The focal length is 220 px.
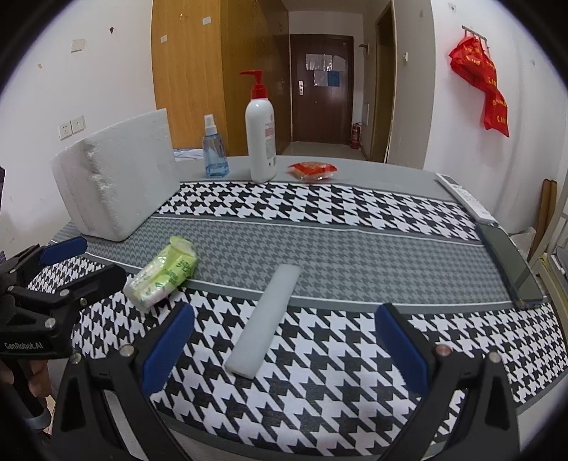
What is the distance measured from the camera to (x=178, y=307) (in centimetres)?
9.8

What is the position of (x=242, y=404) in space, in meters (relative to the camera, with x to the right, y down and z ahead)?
(-0.027, 0.107, 0.111)

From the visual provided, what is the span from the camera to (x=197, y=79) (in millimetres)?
1063

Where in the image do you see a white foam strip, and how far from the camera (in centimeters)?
[264, 323], 15.3 centimeters

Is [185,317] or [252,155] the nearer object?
[185,317]

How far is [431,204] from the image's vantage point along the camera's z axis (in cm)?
31.1

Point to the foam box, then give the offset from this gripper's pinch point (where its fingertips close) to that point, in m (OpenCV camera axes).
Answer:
[117,181], offset (-0.226, -0.118, 0.093)

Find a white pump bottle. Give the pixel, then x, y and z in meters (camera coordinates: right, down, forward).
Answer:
(261,133), at (-0.037, -0.173, 0.316)

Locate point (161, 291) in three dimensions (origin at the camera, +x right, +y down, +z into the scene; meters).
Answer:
(-0.105, 0.043, 0.162)

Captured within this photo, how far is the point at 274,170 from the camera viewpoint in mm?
374

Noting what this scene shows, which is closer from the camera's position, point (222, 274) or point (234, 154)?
point (222, 274)

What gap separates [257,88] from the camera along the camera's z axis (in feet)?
0.94

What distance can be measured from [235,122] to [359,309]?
5.191 feet

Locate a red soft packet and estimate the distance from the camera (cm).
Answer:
[311,171], 35.1 cm

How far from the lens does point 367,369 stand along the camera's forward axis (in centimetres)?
12.7

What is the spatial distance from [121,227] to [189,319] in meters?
0.23

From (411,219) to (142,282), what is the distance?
0.33 m

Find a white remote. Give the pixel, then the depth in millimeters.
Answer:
(463, 198), 300 millimeters

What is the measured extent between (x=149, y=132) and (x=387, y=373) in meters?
0.41

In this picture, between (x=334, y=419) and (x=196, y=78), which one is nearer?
(x=334, y=419)

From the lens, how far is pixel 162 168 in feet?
1.02

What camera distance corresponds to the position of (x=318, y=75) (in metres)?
2.76

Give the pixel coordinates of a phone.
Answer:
(511, 266)
